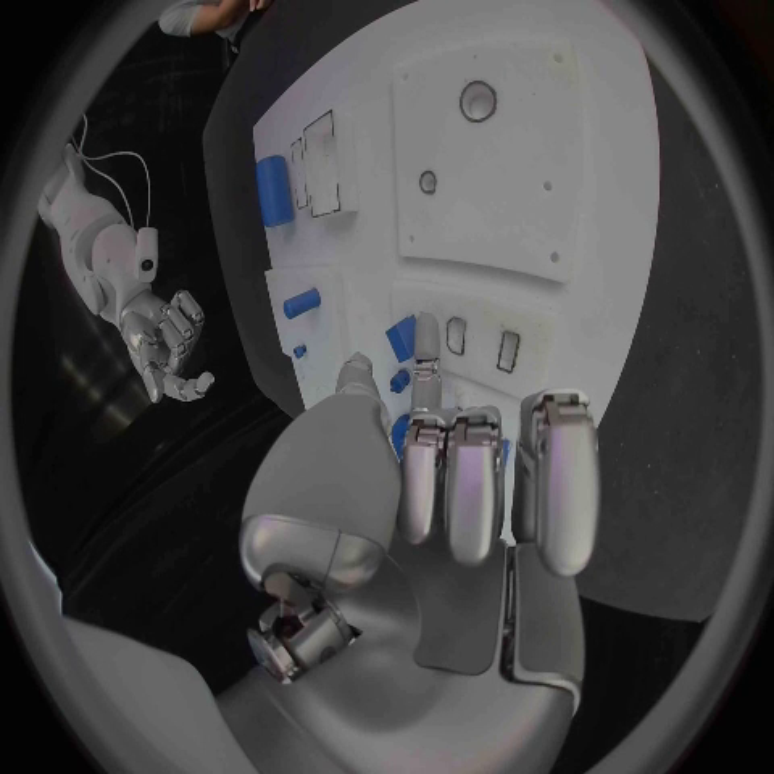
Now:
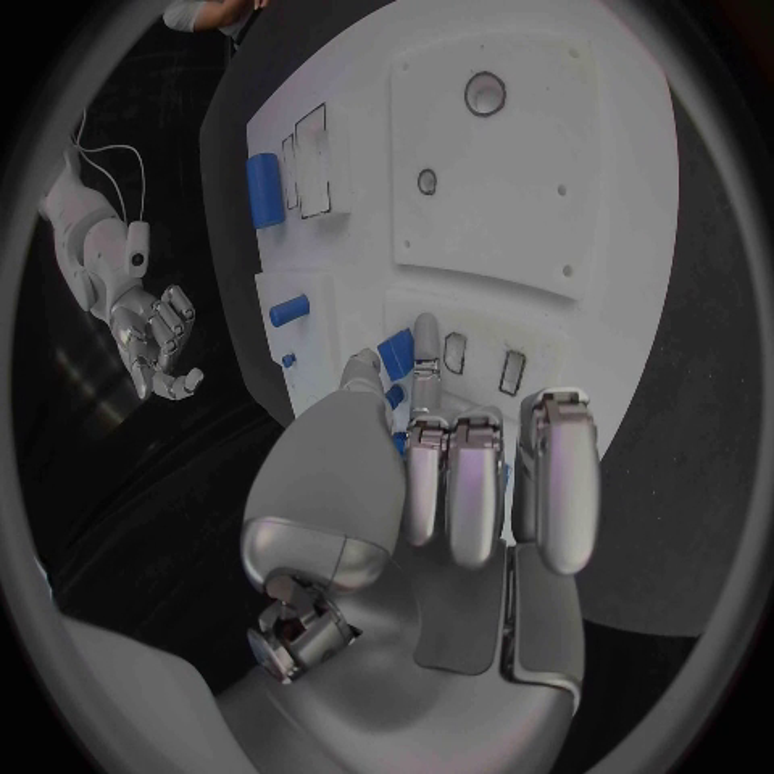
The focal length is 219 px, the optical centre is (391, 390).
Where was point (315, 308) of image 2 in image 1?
[325, 300]
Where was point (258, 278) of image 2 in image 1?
[268, 274]
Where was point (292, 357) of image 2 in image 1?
[303, 348]
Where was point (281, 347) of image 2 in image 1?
[292, 339]
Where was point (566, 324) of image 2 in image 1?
[556, 306]
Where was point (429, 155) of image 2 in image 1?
[429, 159]
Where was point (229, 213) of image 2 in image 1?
[237, 214]
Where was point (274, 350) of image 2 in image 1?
[285, 343]
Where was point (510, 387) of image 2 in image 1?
[507, 365]
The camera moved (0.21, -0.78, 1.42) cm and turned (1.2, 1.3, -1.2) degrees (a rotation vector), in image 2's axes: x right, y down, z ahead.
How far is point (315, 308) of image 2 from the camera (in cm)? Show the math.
In image 1: (325, 300)
Lens distortion: too large to triangulate
Depth by eye ≈ 19.2 cm
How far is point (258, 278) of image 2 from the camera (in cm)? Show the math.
In image 1: (268, 274)
Lens distortion: too large to triangulate
Depth by eye ≈ 23.2 cm
